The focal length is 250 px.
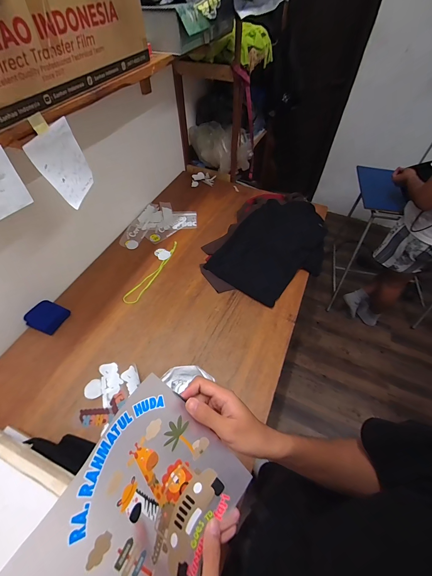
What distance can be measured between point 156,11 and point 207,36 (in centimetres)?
18.9

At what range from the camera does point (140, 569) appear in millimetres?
230

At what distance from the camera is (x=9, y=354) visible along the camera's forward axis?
2.940 ft

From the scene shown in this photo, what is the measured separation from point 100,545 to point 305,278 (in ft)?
3.36

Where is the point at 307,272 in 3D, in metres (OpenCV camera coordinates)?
(0.402, -0.069, 1.113)

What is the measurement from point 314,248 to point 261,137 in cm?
131.4

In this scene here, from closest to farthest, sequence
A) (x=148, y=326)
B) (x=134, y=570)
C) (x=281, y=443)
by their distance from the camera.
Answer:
(x=134, y=570) → (x=281, y=443) → (x=148, y=326)

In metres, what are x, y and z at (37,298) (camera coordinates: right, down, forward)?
(-0.678, 0.040, 0.963)

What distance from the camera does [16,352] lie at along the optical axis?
0.90 meters

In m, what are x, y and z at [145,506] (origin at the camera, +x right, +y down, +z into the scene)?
(-0.071, 0.222, 0.257)

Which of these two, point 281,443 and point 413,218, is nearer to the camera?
point 281,443

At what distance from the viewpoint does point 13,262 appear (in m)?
0.88

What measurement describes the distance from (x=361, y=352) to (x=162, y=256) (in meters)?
1.54

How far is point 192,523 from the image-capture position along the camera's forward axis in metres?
0.29

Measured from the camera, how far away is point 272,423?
1496 millimetres

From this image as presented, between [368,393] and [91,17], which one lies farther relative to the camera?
[368,393]

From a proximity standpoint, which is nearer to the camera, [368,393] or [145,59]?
[145,59]

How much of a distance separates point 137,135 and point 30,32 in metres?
0.90

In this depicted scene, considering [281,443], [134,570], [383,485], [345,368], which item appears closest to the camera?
[134,570]

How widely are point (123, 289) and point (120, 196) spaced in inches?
20.41

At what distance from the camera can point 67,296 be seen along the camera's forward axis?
1.02 m

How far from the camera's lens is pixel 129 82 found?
0.63m

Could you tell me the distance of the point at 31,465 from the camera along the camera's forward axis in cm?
55.9
